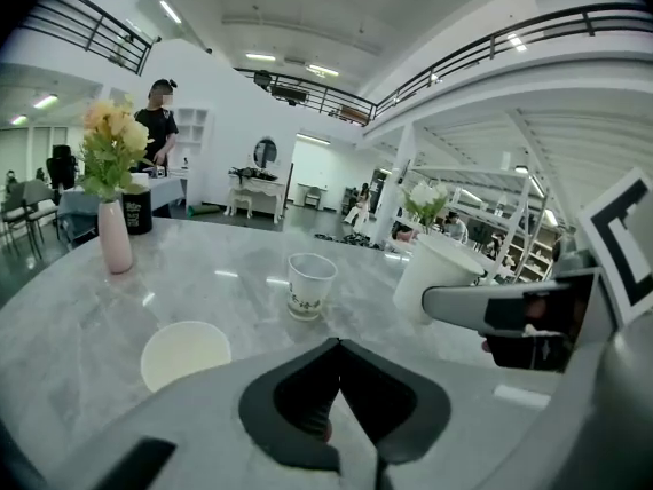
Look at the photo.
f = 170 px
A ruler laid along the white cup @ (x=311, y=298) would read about 10.1 cm.
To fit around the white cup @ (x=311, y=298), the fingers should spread 5.5 cm.
